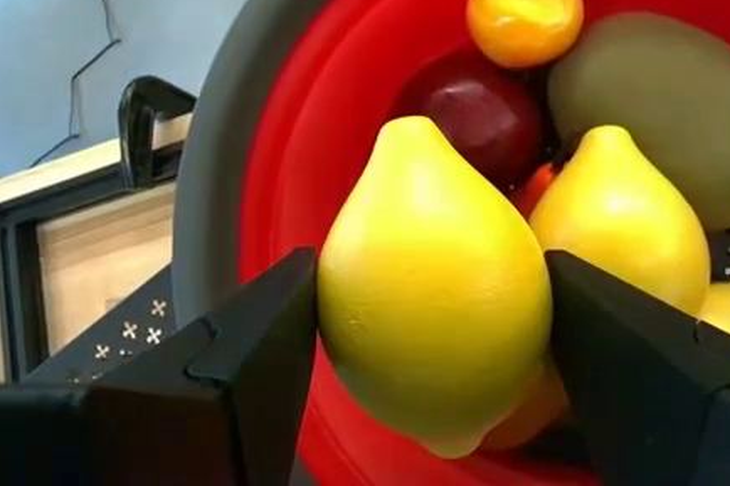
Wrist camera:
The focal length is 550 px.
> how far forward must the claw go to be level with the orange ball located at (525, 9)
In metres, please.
0.056 metres
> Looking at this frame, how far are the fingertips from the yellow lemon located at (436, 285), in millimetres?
27 millimetres
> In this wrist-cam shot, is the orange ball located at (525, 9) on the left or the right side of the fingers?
Right
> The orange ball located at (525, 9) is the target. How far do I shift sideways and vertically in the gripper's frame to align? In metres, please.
0.029 metres to the right, 0.051 metres up
